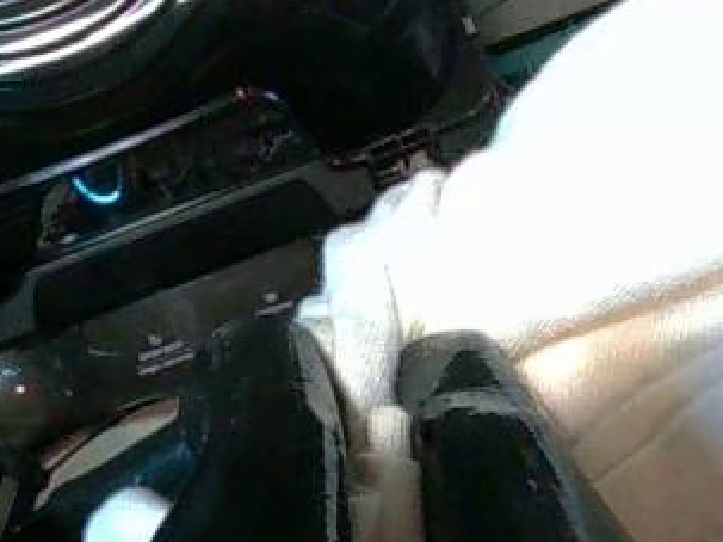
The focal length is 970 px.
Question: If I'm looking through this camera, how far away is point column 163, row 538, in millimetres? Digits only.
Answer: 65

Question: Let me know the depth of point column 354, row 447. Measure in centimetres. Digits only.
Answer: 8.1

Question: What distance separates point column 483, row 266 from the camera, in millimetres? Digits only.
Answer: 100

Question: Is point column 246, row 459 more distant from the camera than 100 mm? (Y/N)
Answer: N

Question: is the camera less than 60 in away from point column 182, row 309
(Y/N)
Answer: Y

